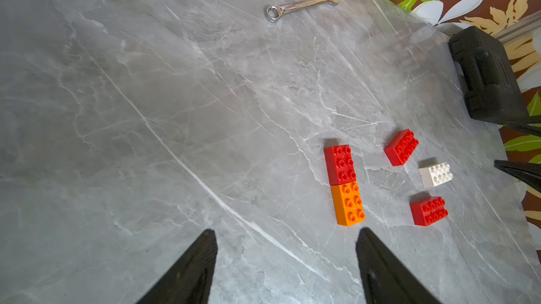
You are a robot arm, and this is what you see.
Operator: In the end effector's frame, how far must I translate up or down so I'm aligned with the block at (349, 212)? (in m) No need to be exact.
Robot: down by 0.13 m
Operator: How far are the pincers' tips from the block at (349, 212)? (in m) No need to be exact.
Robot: approx. 0.20 m
